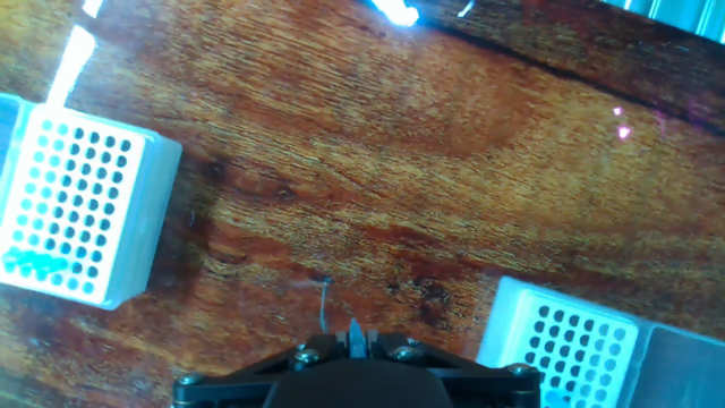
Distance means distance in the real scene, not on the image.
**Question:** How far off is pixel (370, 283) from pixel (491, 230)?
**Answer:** 0.101 meters

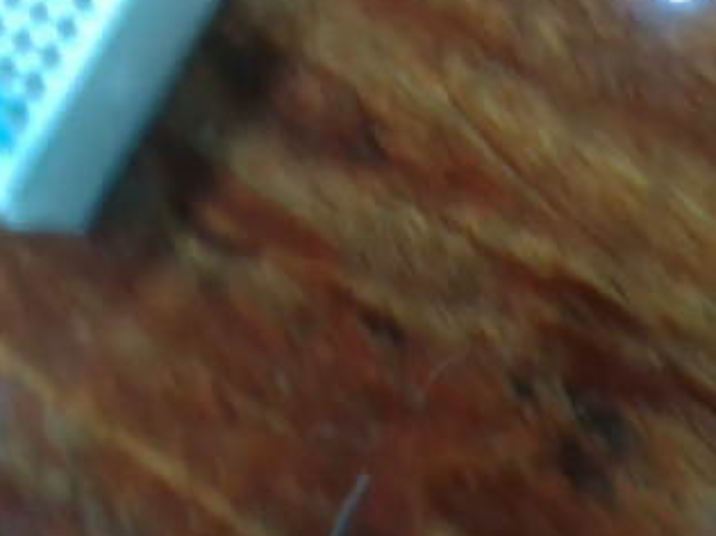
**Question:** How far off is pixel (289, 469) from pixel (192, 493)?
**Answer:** 0.038 meters

